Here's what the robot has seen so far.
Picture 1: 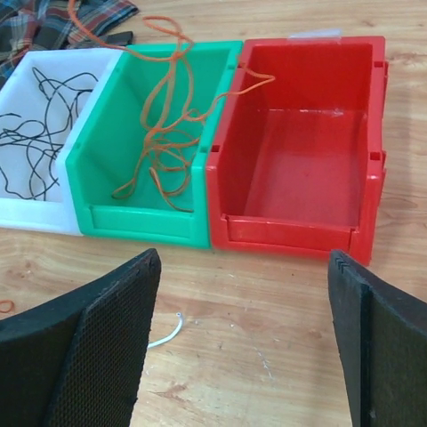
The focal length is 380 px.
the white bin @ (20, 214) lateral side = Left
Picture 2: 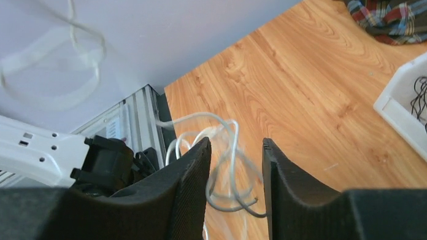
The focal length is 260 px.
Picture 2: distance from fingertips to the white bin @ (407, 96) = 0.308 m
